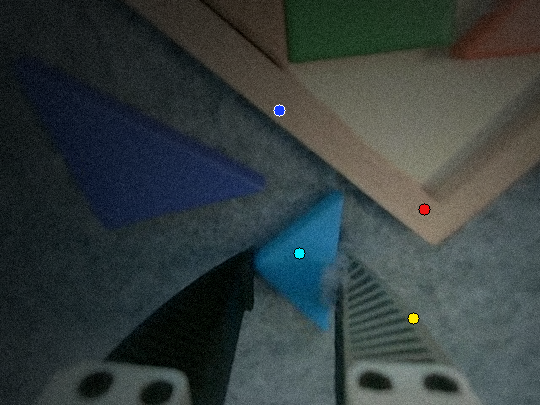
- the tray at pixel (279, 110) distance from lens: 91 mm
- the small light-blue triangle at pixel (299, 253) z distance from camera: 112 mm
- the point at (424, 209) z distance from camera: 102 mm
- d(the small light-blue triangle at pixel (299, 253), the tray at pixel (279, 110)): 43 mm
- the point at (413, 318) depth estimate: 90 mm
